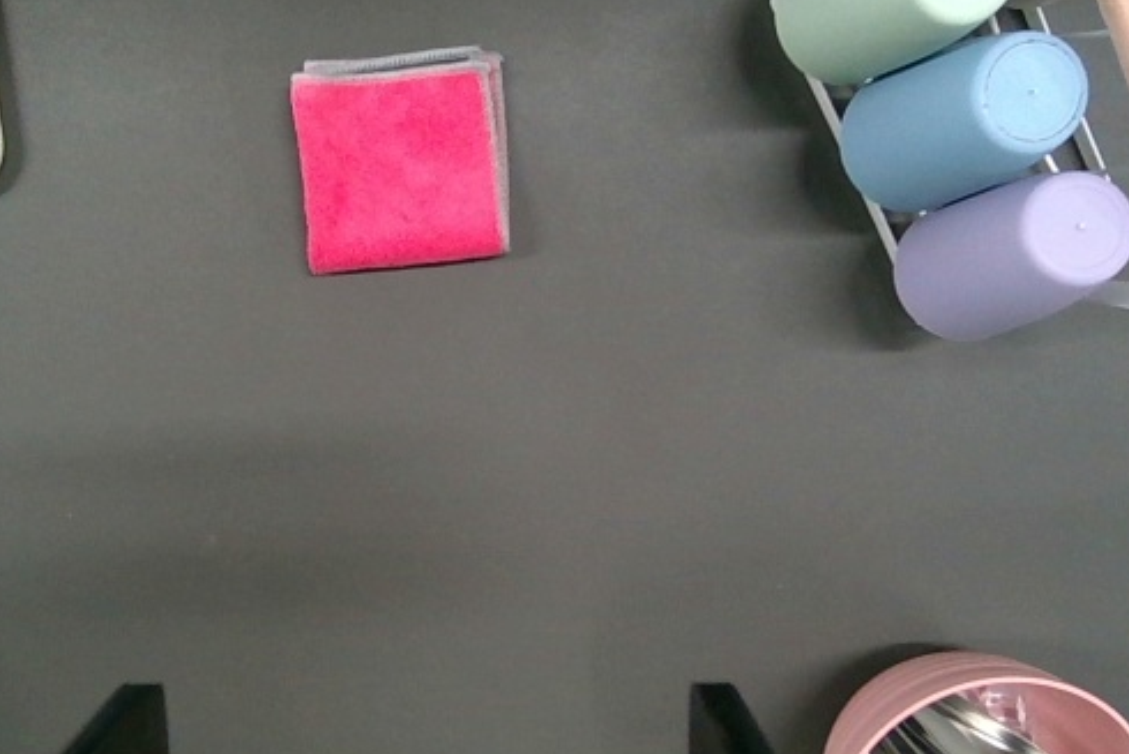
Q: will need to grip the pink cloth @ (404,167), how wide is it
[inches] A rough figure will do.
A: I'd put it at 5 inches.
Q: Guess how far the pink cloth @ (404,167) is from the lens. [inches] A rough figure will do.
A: The camera is 21 inches from the pink cloth @ (404,167).
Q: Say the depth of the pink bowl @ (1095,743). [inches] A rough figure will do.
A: 22 inches.
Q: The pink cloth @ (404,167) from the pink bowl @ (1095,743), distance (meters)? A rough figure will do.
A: Around 0.56 meters, point to point.
